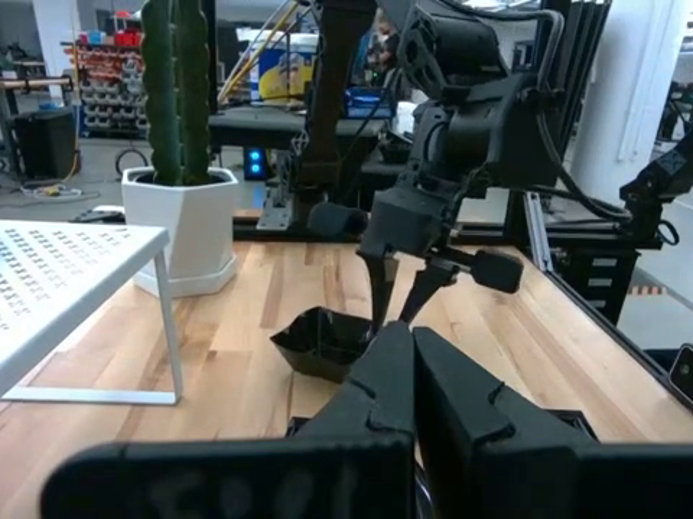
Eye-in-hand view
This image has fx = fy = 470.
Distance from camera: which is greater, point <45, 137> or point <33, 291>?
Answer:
Point <45, 137>
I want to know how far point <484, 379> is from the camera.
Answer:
75 mm
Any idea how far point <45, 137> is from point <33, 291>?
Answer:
3995 mm
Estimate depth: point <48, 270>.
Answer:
297 mm
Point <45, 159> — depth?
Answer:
3646 mm
